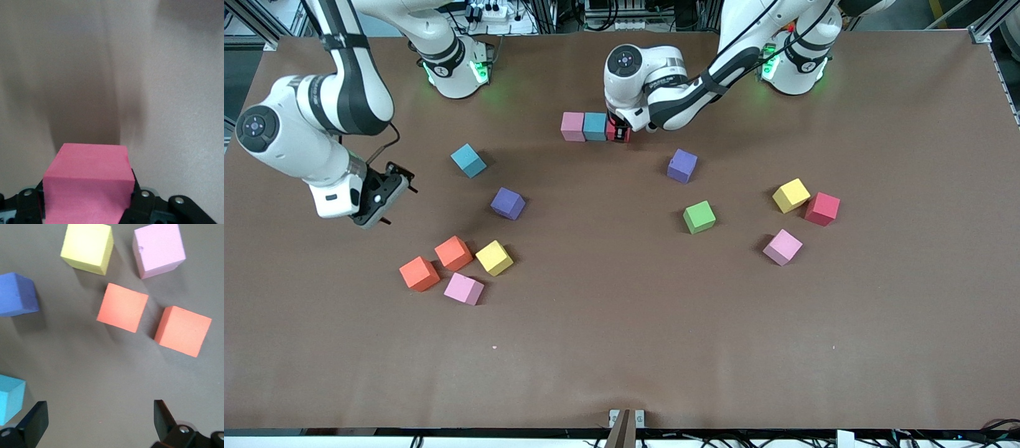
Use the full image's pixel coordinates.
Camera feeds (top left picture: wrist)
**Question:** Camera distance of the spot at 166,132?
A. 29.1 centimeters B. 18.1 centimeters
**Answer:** B. 18.1 centimeters

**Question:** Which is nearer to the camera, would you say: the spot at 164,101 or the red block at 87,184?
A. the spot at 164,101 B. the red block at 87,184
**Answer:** B. the red block at 87,184

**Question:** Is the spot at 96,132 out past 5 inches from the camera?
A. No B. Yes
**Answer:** B. Yes

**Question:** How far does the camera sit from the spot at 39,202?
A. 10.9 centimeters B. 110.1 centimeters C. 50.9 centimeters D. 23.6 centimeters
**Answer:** A. 10.9 centimeters

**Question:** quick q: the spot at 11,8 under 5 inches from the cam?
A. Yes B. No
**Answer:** B. No

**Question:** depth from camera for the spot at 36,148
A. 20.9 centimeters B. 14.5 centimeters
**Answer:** A. 20.9 centimeters

